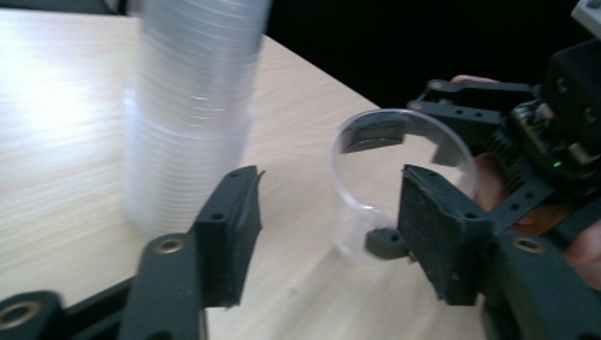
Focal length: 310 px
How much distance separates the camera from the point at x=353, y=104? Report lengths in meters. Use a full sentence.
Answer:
The distance between the lens and the point at x=353, y=104 is 0.513 m.
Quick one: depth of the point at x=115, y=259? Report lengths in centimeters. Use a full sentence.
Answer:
In camera coordinates, the point at x=115, y=259 has a depth of 18.6 cm.
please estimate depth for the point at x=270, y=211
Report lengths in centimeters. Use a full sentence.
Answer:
The point at x=270, y=211 lies at roughly 26.1 cm from the camera.
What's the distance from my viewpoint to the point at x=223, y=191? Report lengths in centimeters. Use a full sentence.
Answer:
Along the camera's viewing axis, the point at x=223, y=191 is 8.6 cm out.
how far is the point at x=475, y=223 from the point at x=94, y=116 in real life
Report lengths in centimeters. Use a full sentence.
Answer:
The segment joining the point at x=94, y=116 and the point at x=475, y=223 has a length of 30.9 cm.
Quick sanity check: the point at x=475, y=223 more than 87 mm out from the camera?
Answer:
No
